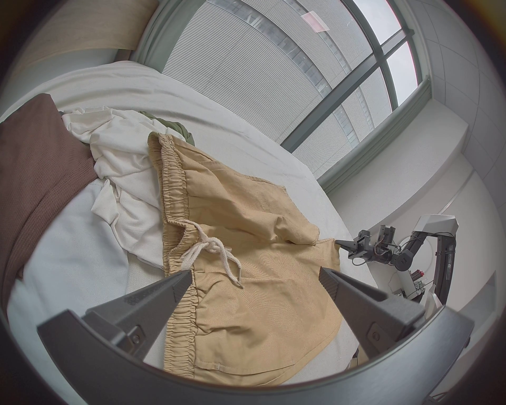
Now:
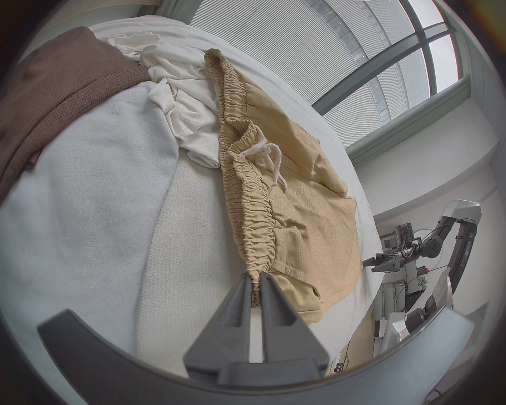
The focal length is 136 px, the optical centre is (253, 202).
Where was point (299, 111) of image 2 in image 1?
[264, 160]
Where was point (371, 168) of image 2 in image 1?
[346, 192]
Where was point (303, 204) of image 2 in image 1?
[263, 275]
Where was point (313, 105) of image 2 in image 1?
[283, 142]
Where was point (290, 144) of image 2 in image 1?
[240, 225]
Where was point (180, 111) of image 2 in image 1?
[123, 220]
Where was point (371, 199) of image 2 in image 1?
[350, 223]
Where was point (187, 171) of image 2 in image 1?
[139, 275]
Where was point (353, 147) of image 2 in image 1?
[325, 176]
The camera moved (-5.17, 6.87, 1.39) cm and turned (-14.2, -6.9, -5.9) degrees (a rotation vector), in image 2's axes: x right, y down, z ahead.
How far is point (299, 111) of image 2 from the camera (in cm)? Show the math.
Same point in image 1: (264, 160)
Lens distortion: too large to triangulate
Depth by eye: about 51.2 cm
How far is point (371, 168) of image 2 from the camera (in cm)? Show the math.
Same point in image 1: (346, 192)
Lens distortion: too large to triangulate
Depth by eye: about 150.8 cm
